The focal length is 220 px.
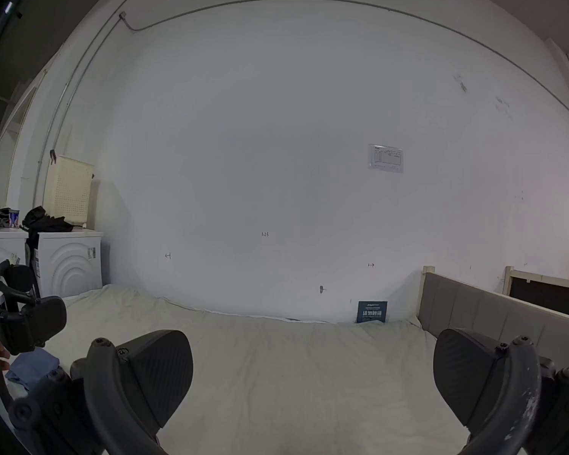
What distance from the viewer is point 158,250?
1280 mm

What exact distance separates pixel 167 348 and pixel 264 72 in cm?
160.6

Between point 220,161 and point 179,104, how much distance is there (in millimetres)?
622

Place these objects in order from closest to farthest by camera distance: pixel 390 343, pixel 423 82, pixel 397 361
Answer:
pixel 397 361, pixel 390 343, pixel 423 82

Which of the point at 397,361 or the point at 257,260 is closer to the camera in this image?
the point at 397,361

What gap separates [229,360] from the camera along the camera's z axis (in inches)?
26.12

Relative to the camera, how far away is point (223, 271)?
4.006ft

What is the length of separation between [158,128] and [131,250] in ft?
2.88

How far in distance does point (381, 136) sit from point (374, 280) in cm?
86.6

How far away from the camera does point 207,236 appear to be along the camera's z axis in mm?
1240

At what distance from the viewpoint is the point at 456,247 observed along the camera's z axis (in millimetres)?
1059

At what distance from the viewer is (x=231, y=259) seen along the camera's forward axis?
121.8cm

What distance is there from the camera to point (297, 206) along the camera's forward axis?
1187 millimetres

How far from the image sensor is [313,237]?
46.14 inches

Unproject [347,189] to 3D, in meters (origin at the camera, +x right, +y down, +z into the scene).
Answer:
(0.350, -0.212, 1.158)

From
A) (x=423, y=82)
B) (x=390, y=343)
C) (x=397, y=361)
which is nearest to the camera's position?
(x=397, y=361)

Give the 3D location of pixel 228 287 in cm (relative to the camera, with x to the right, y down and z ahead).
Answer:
(-33.2, 34.7, 121.3)

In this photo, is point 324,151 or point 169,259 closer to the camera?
point 324,151

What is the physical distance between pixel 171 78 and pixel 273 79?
88.3 centimetres

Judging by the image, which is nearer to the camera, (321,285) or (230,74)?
(321,285)

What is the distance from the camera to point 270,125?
1.22 m

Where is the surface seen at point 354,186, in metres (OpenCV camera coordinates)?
(0.390, -0.233, 1.154)

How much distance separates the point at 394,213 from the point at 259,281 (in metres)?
0.87
